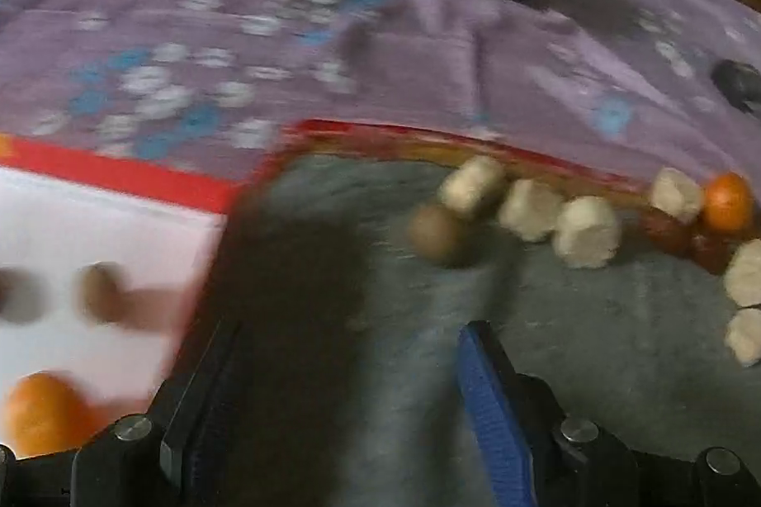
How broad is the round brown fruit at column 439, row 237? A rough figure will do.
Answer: around 21 millimeters
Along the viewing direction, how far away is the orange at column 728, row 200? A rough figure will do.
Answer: around 215 millimeters
